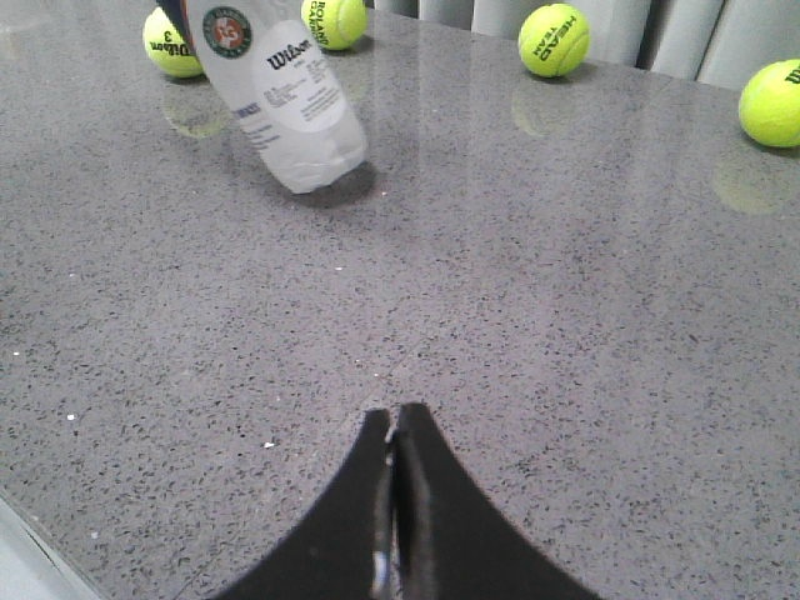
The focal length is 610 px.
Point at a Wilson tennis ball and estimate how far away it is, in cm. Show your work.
Location: (554, 36)
Edges: (518, 40), (589, 40)
Apparent size = 589 - 518 = 71 px
Physical size ≈ 6.6 cm
Depth = focal length * physical size / apparent size = 610 * 6.6 / 71 = 56.7 cm
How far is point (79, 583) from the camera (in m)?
0.250
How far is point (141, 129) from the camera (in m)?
0.531
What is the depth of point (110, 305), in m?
0.365
